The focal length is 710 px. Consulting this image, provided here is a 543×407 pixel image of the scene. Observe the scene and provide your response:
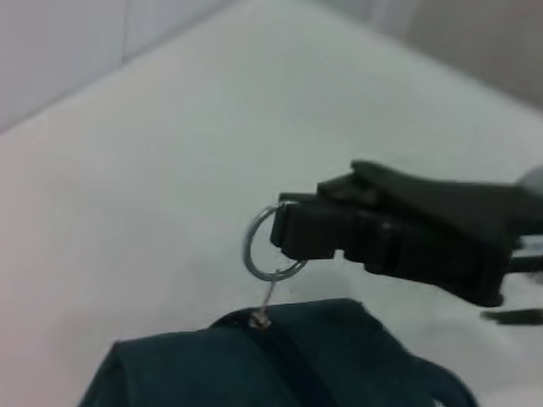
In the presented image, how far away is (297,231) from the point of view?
23.7 cm

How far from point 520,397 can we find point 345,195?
0.29m

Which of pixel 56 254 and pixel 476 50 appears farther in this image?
pixel 476 50

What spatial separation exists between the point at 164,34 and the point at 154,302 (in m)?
0.30

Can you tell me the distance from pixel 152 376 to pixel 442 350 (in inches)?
12.21

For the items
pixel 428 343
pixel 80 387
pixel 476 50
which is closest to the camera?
pixel 80 387

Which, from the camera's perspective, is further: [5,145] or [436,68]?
[436,68]

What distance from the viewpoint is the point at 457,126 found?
2.258ft

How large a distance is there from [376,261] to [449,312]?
11.35 inches

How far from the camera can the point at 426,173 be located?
0.62m

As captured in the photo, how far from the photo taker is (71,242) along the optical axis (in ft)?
1.58

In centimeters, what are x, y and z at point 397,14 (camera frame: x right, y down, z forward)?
(23.3, -35.1, 131.1)

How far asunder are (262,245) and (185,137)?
12.3 centimetres

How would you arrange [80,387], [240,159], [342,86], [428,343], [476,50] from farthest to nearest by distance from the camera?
[476,50], [342,86], [240,159], [428,343], [80,387]

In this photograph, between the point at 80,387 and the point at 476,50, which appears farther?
the point at 476,50

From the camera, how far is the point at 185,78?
24.86 inches

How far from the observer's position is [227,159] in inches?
22.56

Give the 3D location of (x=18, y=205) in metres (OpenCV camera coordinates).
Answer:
(-0.172, 0.001, 0.492)

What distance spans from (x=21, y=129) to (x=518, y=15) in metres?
1.01

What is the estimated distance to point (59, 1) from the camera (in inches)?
19.71

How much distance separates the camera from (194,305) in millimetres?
466

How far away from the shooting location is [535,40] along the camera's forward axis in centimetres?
127.1

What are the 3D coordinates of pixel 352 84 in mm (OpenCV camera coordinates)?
(80, -117, 693)
